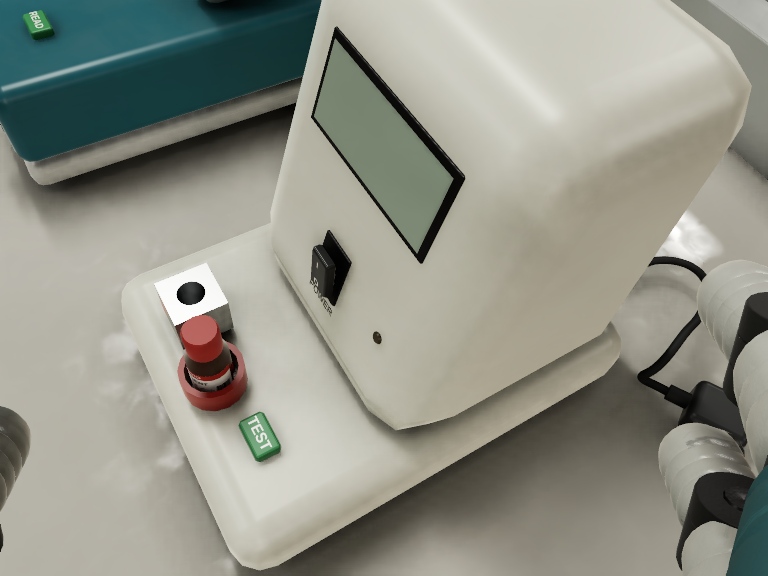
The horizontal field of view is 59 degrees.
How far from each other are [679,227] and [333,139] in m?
0.367

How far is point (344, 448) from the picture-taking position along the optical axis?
15.15 inches

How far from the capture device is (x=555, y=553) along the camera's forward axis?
16.51 inches

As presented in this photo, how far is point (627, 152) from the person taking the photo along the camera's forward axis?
25.3 centimetres

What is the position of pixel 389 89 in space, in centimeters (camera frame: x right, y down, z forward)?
(0.2, -8.7, 29.5)

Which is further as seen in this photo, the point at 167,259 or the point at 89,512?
the point at 167,259

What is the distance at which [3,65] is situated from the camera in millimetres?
475

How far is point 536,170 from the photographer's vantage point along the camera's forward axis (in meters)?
0.252

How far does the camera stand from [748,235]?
578 mm

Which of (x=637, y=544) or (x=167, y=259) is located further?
(x=167, y=259)

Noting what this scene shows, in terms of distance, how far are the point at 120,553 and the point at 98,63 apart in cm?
33.4

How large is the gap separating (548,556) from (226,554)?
0.197m

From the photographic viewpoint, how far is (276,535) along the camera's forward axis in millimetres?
360

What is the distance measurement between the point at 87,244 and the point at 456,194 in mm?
359

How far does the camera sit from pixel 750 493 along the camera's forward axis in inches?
2.95

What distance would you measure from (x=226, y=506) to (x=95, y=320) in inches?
7.72

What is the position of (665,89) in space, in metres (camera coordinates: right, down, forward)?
(0.109, -0.077, 0.262)

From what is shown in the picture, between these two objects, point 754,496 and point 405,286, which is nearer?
point 754,496

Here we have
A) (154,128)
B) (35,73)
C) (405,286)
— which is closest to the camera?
(405,286)

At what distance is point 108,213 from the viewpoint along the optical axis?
0.541m

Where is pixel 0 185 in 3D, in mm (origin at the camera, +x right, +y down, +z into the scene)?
(-312, -83, 549)

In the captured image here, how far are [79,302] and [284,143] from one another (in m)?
0.220

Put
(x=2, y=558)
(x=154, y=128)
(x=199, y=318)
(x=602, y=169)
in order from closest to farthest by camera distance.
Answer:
(x=602, y=169)
(x=199, y=318)
(x=2, y=558)
(x=154, y=128)
